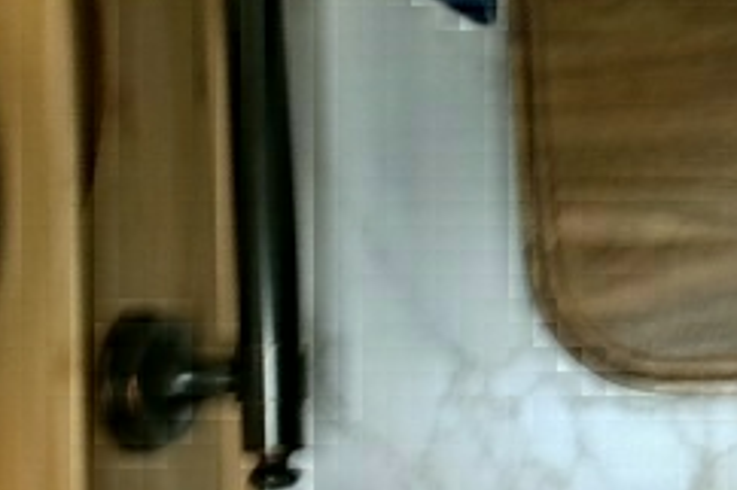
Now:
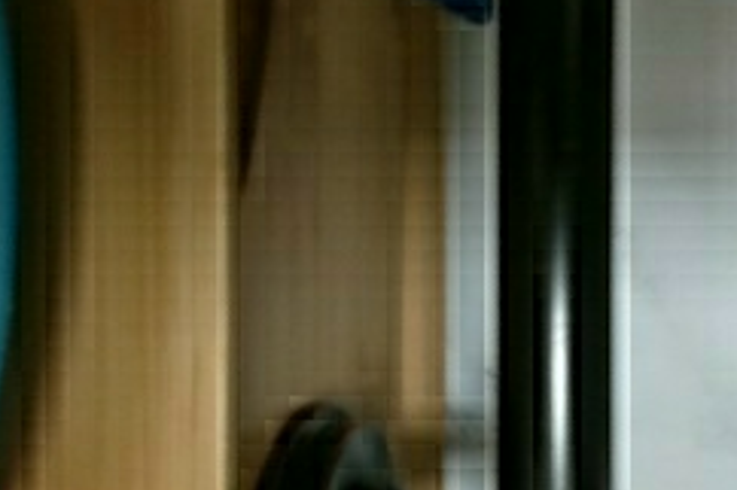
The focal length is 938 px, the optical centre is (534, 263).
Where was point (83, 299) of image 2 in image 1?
[13, 232]
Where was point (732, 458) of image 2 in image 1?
[432, 350]
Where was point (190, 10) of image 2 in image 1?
[60, 98]
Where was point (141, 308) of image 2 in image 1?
[40, 234]
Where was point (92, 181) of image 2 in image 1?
[16, 177]
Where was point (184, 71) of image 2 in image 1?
[58, 125]
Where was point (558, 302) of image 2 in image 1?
[264, 235]
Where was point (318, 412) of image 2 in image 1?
[145, 303]
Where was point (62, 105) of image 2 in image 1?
[1, 143]
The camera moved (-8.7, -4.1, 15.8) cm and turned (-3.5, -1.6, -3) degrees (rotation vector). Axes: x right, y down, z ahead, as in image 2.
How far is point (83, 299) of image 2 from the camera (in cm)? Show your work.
Match in image 1: (13, 232)
Lens distortion: small
With the camera's turn undone = (13, 232) rotated by (3.5, 1.6, 3) degrees = (48, 149)
Shift in y = 149 - 299 = -150 px
Pixels from centre = 149 - 263 = -114 px
Depth = (focal length * move down - pixels from centre * move ahead) / shift = (938 * (-4.1) - (-114) * 15.8) / (-150) = (-3845.8 - (-1801.2)) / (-150) = -2044.6 / (-150) = 13.6 cm
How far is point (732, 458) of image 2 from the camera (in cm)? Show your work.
Match in image 1: (432, 350)
Lens distortion: small
With the camera's turn undone = (432, 350) rotated by (3.5, 1.6, 3) degrees = (456, 288)
Shift in x = 456 - 732 = -276 px
Pixels from centre = 456 - 534 = -78 px
Depth = (focal length * move right - pixels from centre * move ahead) / shift = (938 * (-8.7) - (-78) * 15.8) / (-276) = (-8160.6 - (-1232.4)) / (-276) = -6928.2 / (-276) = 25.1 cm
